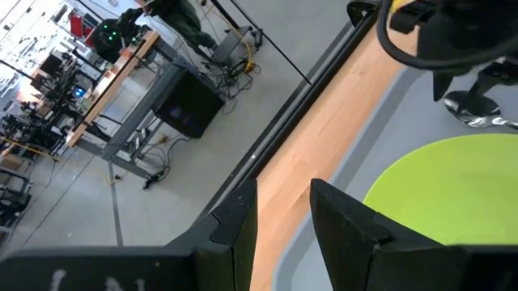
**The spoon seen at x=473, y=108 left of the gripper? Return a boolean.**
false

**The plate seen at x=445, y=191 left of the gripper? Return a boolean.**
false

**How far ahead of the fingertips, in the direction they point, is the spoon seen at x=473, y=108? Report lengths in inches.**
approximately 9.0 inches

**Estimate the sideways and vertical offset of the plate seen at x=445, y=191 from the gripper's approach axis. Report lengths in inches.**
right by 7.9 inches, down by 3.6 inches

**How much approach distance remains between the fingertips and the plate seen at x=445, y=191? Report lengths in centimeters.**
approximately 16.6 centimeters

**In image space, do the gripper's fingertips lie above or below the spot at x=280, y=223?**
above

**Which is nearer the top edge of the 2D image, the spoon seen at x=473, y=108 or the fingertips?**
the spoon seen at x=473, y=108

